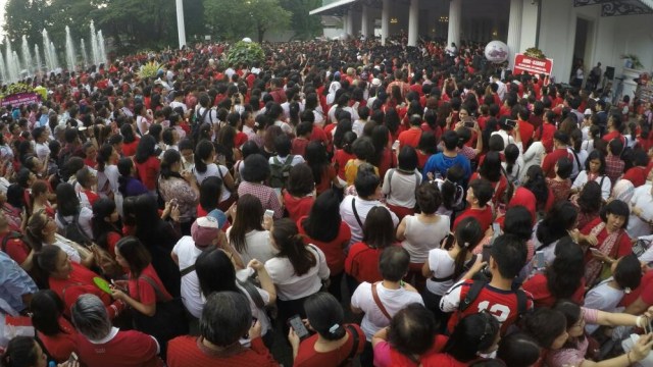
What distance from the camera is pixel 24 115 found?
395 inches

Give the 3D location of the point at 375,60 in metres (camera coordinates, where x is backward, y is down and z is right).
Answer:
(-15.82, -4.05, 1.63)

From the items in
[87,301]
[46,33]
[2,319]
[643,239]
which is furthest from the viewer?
[46,33]

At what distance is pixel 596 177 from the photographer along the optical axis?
15.8 ft

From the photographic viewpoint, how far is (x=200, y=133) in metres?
6.52

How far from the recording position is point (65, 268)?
10.2 ft

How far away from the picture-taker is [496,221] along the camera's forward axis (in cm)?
407

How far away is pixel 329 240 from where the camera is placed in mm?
3699

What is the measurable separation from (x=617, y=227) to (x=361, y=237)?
192 cm

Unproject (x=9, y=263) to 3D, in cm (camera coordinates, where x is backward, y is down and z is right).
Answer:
(-321, 54, -212)

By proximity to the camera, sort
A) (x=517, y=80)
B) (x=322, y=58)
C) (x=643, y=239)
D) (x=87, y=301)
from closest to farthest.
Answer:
(x=87, y=301)
(x=643, y=239)
(x=517, y=80)
(x=322, y=58)

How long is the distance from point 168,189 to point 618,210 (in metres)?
3.85

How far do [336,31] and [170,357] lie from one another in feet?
179

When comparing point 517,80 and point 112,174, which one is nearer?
point 112,174

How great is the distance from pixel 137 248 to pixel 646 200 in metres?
4.29

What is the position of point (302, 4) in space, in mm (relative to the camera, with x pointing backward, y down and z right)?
(-46031, -17151, -2297)

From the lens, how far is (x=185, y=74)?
46.0ft

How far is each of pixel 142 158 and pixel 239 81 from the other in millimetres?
5783

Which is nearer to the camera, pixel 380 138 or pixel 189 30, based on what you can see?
pixel 380 138

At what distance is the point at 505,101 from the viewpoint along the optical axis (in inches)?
312

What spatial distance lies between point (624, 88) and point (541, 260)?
53.5 feet

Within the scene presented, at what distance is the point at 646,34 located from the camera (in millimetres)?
16469

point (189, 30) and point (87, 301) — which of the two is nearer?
point (87, 301)
